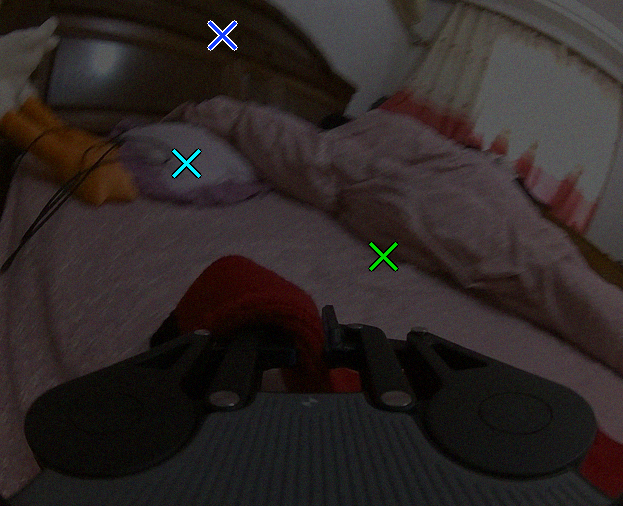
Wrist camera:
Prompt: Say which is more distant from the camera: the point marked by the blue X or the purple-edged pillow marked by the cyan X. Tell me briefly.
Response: The point marked by the blue X.

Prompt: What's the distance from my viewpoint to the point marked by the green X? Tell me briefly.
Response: Close to 58.4 centimetres.

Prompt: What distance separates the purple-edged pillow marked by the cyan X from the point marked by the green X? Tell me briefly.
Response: About 45.0 centimetres, straight-line.

